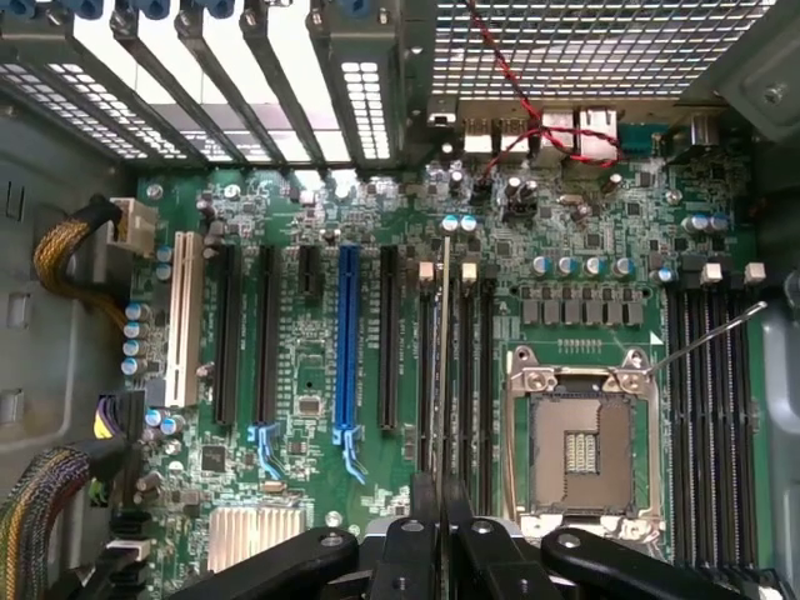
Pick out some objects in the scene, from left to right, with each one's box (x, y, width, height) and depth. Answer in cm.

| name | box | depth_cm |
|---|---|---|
| multicolored cable bundle | [0, 448, 90, 152] | 16.5 |
| multicolored cable bundle | [34, 195, 92, 134] | 18.8 |
| multicolored cable bundle | [94, 396, 28, 43] | 21.5 |
| green computer motherboard | [129, 154, 641, 444] | 24.6 |
| white expansion slot | [165, 231, 39, 177] | 24.1 |
| silver heat sink | [208, 508, 97, 64] | 23.5 |
| black memory slot | [212, 245, 30, 181] | 24.8 |
| black memory slot | [254, 246, 27, 178] | 24.6 |
| black expansion slot | [298, 245, 24, 54] | 24.8 |
| blue expansion slot | [332, 245, 33, 239] | 23.6 |
| black memory slot | [378, 246, 23, 185] | 24.7 |
| black memory slot | [418, 290, 16, 181] | 24.8 |
| black memory slot | [458, 285, 17, 210] | 24.5 |
| black memory slot | [476, 279, 20, 236] | 24.0 |
| black memory slot | [668, 290, 27, 274] | 23.6 |
| black memory slot | [686, 291, 29, 274] | 23.8 |
| black memory slot | [709, 290, 29, 275] | 23.6 |
| black memory slot | [728, 292, 30, 273] | 24.1 |

